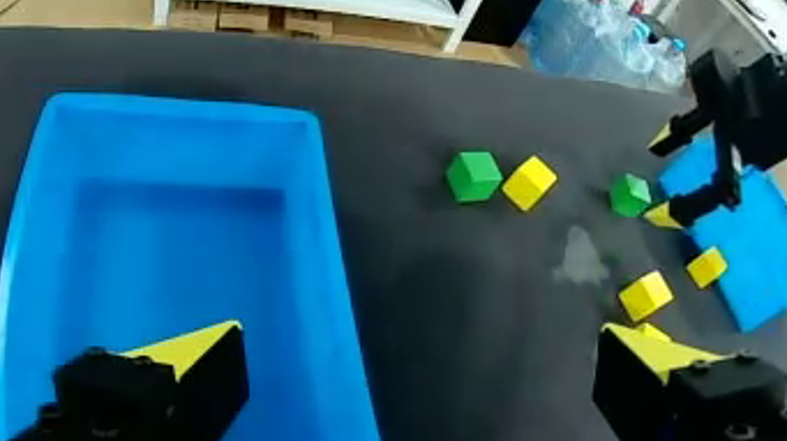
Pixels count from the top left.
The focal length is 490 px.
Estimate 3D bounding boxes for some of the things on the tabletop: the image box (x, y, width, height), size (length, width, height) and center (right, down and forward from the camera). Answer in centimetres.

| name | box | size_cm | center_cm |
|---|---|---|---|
| green cube | [445, 152, 58, 51] | [3.6, 2.8, 2.7] | [6.2, -3.1, 39.2] |

